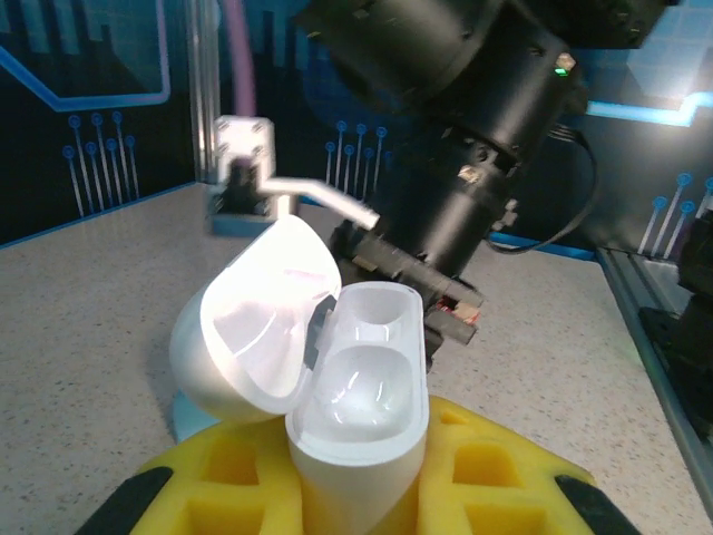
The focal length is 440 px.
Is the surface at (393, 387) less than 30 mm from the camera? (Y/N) N
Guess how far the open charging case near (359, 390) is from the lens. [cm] 7.1 cm
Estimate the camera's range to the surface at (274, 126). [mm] 805 mm
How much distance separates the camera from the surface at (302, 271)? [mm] 92 mm
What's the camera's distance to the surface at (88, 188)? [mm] 641 mm
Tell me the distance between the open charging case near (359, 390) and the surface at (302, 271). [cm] 3.1 cm
